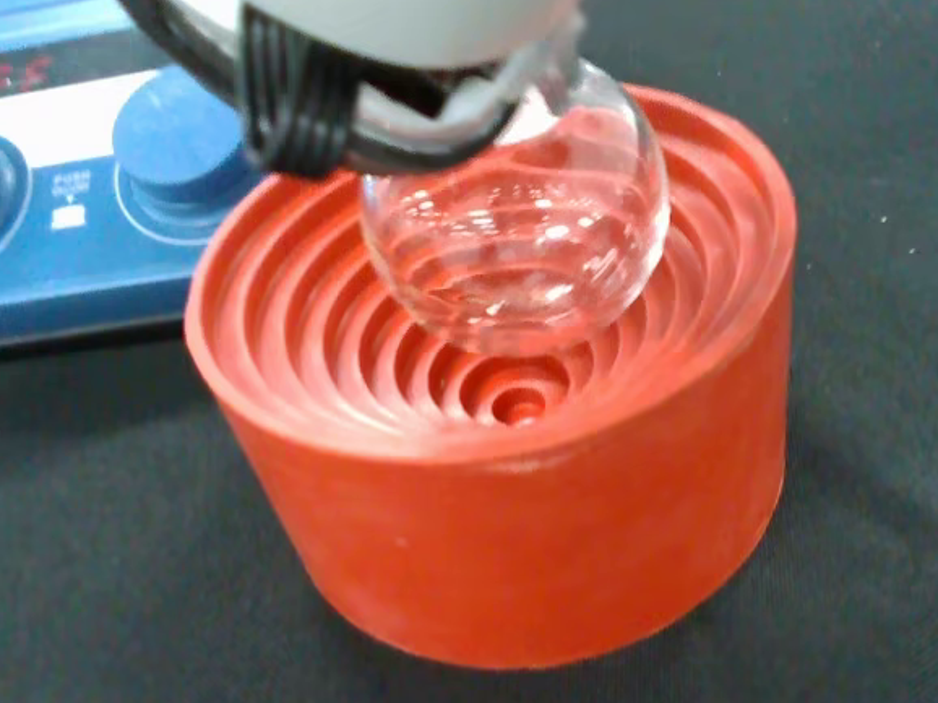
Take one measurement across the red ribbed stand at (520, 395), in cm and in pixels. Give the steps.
Actual size ~ 8.1 cm
Edge pixels: (253, 465), (791, 325)
Size in pixels = sqrt((791 - 253)**2 + (465 - 325)**2) = 556 px
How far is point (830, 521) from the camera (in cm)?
16.6
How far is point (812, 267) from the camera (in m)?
0.21
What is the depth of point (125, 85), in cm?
23.2
